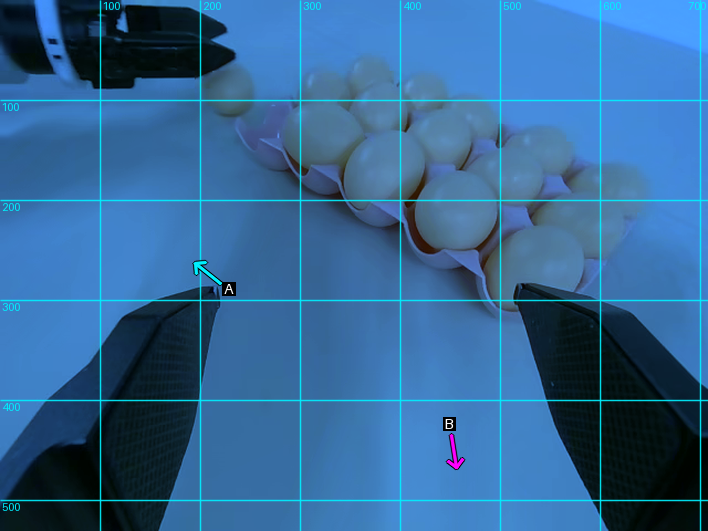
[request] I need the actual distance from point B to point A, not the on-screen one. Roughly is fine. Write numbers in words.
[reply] one hundred sixty-three millimetres
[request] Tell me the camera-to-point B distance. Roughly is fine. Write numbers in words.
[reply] one hundred seventy-three millimetres
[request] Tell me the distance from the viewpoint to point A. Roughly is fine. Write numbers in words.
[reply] two hundred thirty-seven millimetres
